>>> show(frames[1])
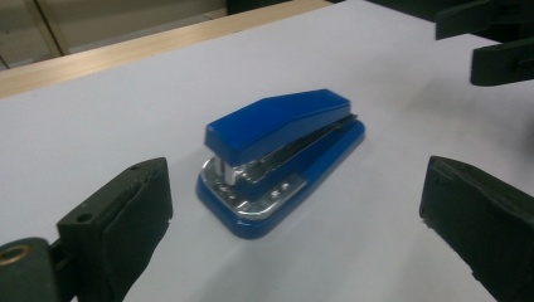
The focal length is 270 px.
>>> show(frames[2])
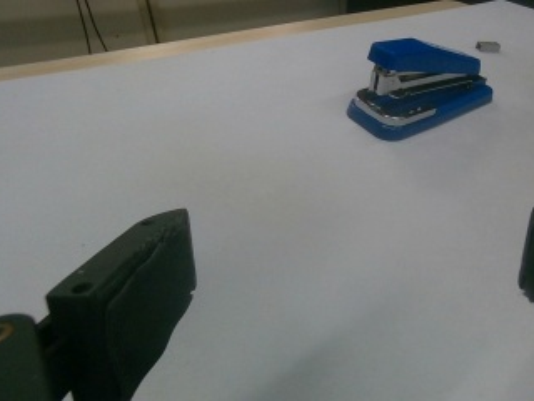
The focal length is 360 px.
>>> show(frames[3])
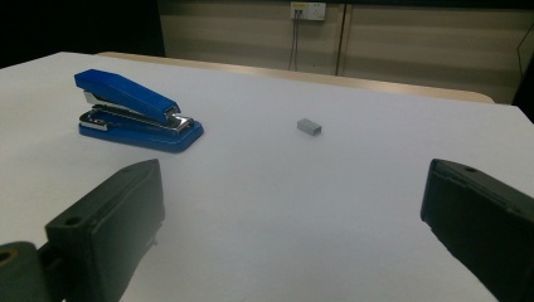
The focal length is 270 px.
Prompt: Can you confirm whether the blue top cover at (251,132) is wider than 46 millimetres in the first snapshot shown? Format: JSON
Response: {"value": false}

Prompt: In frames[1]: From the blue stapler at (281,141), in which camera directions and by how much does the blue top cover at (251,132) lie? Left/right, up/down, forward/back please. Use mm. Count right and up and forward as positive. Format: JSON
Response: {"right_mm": -15, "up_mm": 4, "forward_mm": -15}

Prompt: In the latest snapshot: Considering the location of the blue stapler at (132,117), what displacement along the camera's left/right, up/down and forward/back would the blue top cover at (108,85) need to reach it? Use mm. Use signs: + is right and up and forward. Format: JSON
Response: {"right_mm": 19, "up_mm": -31, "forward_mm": 9}

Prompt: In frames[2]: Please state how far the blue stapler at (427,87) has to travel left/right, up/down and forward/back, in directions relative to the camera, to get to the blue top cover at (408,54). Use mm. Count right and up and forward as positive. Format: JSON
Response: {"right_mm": -24, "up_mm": 12, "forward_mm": -34}

